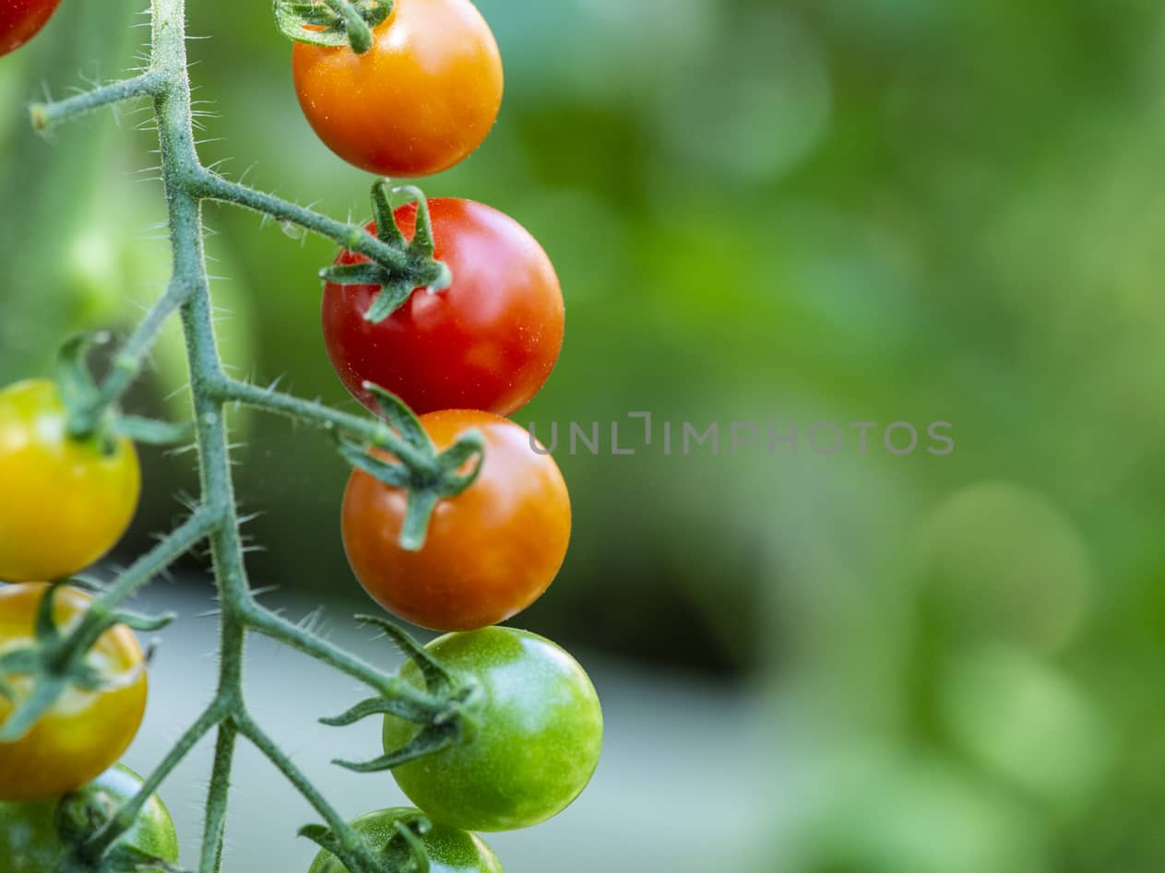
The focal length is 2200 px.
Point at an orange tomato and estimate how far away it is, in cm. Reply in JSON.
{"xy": [464, 531], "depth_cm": 24.0}
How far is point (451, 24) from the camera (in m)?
0.252
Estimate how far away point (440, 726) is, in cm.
24.3
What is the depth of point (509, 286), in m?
0.261
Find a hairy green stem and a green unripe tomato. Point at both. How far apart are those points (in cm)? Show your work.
Hairy green stem: at (304, 219), depth ≈ 22.2 cm
Green unripe tomato: at (505, 734), depth ≈ 24.8 cm
Offset in the image plane ≈ 5.8 cm
Depth offset = 24.8 − 22.2 = 2.6 cm
Distance = √(offset in the image plane² + depth offset²) = √(5.8² + 2.6²) = 6.4 cm
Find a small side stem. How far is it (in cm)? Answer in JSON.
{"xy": [324, 420], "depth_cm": 21.5}
